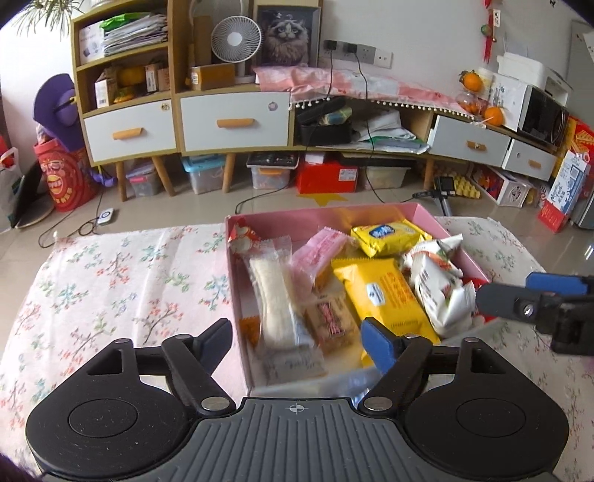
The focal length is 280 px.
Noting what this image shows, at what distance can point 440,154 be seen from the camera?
0.966m

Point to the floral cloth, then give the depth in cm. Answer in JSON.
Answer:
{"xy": [123, 289], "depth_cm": 26.4}

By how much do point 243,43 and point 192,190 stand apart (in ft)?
1.993

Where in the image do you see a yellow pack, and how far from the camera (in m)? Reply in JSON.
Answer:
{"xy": [382, 293], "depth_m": 0.225}

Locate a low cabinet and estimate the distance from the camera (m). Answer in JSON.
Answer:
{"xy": [230, 122], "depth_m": 0.816}

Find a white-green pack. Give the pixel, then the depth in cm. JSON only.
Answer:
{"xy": [442, 297], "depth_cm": 20.7}

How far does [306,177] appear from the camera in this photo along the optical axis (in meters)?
1.013

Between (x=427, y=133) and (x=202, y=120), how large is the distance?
83.9 centimetres

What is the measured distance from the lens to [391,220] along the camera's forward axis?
349mm

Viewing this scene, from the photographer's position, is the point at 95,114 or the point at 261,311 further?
the point at 95,114

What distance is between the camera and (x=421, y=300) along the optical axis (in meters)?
0.222

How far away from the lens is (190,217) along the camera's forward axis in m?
0.921

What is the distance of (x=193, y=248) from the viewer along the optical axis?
320 millimetres

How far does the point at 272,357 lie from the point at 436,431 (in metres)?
0.162

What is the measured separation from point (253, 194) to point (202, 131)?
1.037 ft

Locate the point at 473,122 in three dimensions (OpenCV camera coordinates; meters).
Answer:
(0.719, -0.550, 0.874)

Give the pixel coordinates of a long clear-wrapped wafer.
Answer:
(275, 293)

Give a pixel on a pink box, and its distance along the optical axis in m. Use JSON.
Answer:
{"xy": [235, 297], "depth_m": 0.217}

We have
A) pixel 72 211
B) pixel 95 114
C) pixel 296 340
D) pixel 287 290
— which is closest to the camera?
pixel 296 340

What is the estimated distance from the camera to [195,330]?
23.9cm

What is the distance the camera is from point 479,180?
4.238 feet

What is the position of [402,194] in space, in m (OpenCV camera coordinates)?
(0.440, -0.260, 1.094)

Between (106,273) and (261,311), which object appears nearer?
(261,311)
